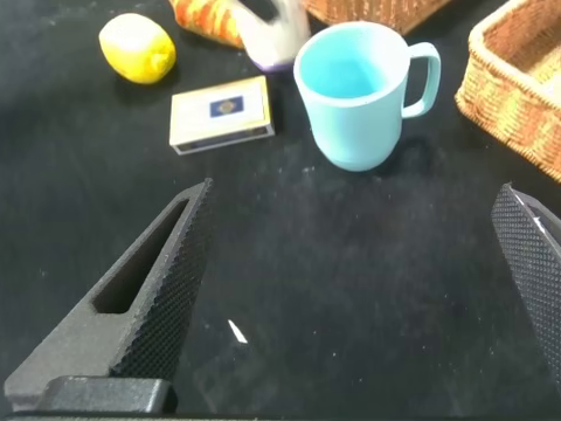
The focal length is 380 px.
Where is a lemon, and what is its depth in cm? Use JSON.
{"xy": [137, 47], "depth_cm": 37.6}
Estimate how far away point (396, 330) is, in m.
0.272
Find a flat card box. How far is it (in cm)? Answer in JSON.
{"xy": [221, 114], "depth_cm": 36.2}
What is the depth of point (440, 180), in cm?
32.0
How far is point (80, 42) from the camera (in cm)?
46.6
